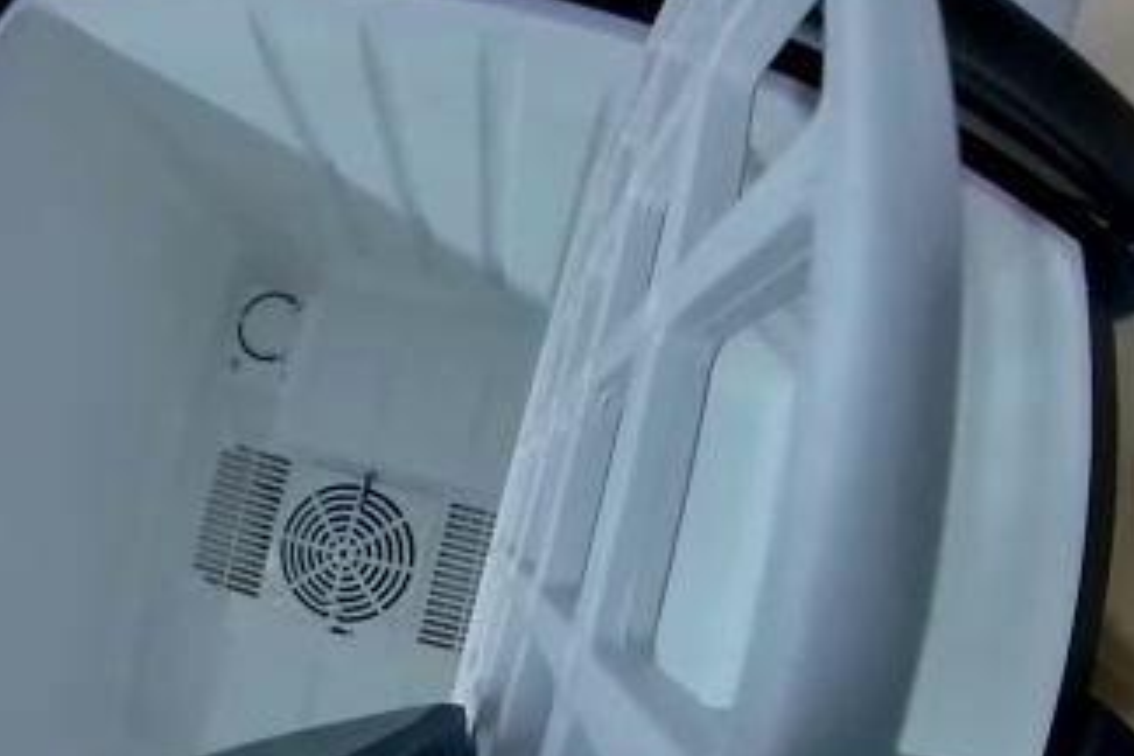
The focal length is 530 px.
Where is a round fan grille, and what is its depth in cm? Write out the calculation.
Location: (348, 544)
Endpoints: (316, 490), (378, 615)
Apparent size = √((378 − 316)² + (615 − 490)²) = 140 px
True size ≈ 8.3 cm
Depth = focal length × true size ÷ apparent size = 530 × 8.3 ÷ 140 = 31.4 cm
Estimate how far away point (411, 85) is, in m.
0.155
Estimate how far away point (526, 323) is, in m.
0.322
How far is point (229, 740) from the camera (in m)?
0.275
